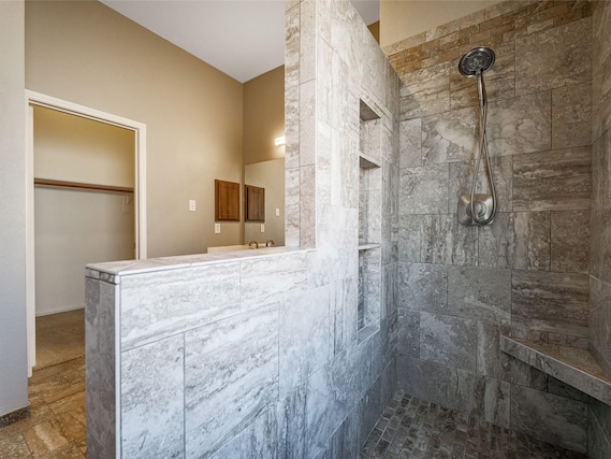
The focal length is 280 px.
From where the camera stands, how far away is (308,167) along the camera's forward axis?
1121 millimetres

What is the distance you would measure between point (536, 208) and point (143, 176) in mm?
2901

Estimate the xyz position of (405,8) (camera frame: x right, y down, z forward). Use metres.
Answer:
(0.70, -1.55, 1.97)

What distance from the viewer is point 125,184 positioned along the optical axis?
12.3 feet

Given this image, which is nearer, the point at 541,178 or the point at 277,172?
the point at 541,178

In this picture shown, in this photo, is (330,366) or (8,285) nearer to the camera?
(330,366)

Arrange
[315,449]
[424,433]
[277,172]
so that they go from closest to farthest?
[315,449] < [424,433] < [277,172]

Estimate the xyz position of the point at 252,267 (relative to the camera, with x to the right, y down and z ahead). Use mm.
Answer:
(-163, 115, 853)

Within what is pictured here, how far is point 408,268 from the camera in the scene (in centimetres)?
192

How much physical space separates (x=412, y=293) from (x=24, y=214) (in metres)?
2.42

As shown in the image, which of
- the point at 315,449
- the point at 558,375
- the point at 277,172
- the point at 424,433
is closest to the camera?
the point at 315,449

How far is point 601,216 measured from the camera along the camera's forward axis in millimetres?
1255

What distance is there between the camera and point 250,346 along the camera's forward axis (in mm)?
850

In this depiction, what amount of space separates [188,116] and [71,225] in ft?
7.27

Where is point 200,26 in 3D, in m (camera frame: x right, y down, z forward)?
(-0.96, -1.84, 2.51)

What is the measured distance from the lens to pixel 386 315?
1.74 meters

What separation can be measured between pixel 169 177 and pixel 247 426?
2445mm

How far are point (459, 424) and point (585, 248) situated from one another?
119cm

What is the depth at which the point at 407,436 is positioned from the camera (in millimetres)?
1549

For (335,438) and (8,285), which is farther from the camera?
(8,285)

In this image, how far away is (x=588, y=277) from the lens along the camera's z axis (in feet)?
4.70

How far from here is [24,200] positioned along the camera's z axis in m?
1.56

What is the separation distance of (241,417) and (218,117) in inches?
122
